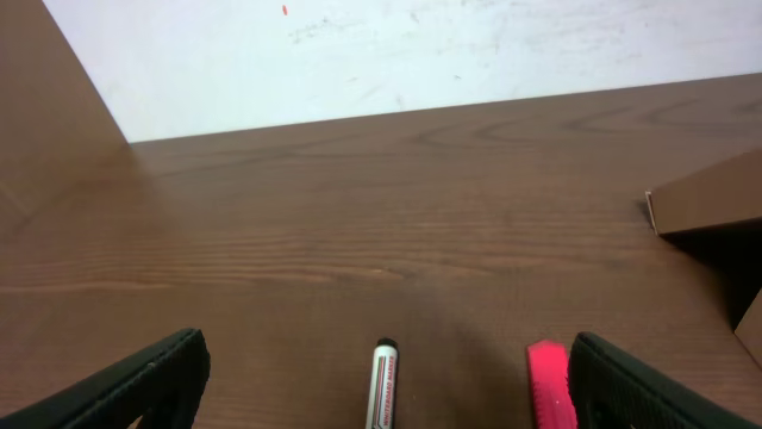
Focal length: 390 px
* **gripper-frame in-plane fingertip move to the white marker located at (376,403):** Left by 0.003 m; down by 0.131 m.
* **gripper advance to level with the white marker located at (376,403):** 0.087 m.
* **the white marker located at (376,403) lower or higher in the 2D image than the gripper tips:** Lower.
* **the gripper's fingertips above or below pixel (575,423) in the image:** Above.
